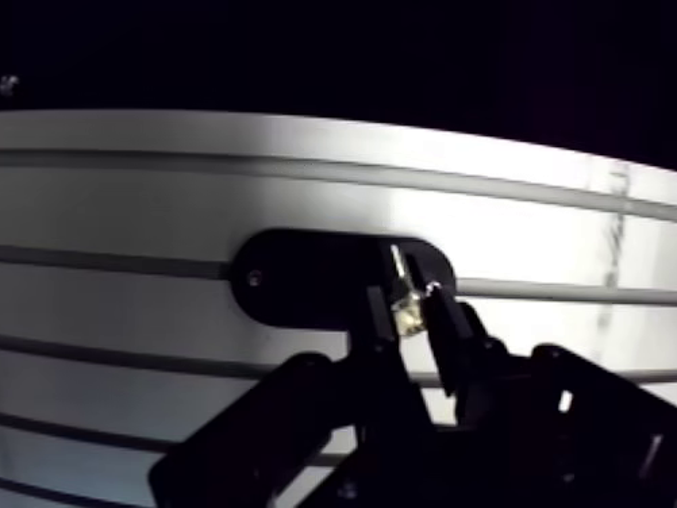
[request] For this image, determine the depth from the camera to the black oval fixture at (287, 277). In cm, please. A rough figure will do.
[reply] 23cm.
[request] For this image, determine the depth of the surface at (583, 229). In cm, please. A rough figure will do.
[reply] 25cm.
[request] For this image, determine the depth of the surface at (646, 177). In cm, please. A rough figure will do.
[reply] 25cm.
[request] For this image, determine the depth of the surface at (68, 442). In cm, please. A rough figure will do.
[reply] 25cm.
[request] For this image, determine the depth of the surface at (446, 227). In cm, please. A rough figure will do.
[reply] 24cm.
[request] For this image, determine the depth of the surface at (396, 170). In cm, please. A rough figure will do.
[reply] 24cm.
